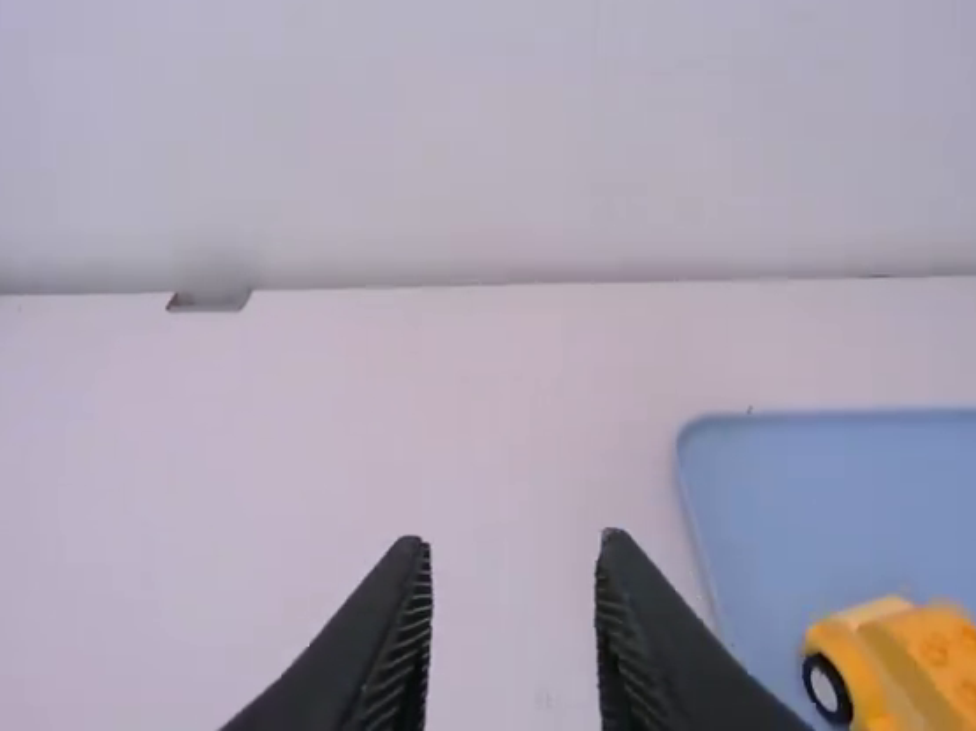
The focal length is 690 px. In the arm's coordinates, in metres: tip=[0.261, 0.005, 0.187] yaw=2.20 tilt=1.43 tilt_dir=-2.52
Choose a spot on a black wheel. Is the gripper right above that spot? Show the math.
Black wheel: pixel (827, 687)
Going straight down, the gripper lands: below the image
Offset right in the image ≈ 0.131 m
Offset up in the image ≈ 0.092 m
Image right, in the arm's axes = (cos(yaw), sin(yaw)) = (cos(2.20), sin(2.20)) = (-0.589, 0.808)
Image up, in the arm's axes = (-sin(yaw), cos(yaw)) = (-0.808, -0.589)
Move = offset right × image right + offset up × image up = 0.131 × (-0.589, 0.808) + 0.092 × (-0.808, -0.589) = (-0.151, 0.052) m
New position = tip + move = (0.261, 0.005) + (-0.151, 0.052) = (0.110, 0.057) m
Length of the move = √((-0.151)² + 0.052²) = 0.160 m
Lined up (within 0.02 m)? 0.160 ≥ 0.02, so no
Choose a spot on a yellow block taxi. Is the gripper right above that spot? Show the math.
Yellow block taxi: pixel (938, 668)
Going straight down, the gripper lands: below the image
Offset right in the image ≈ 0.156 m
Offset up in the image ≈ 0.077 m
Image right, in the arm's axes = (cos(yaw), sin(yaw)) = (cos(2.20), sin(2.20)) = (-0.589, 0.808)
Image up, in the arm's axes = (-sin(yaw), cos(yaw)) = (-0.808, -0.589)
Move = offset right × image right + offset up × image up = 0.156 × (-0.589, 0.808) + 0.077 × (-0.808, -0.589) = (-0.154, 0.081) m
New position = tip + move = (0.261, 0.005) + (-0.154, 0.081) = (0.107, 0.086) m
Length of the move = √((-0.154)² + 0.081²) = 0.174 m
Lined up (within 0.02 m)? 0.174 ≥ 0.02, so no
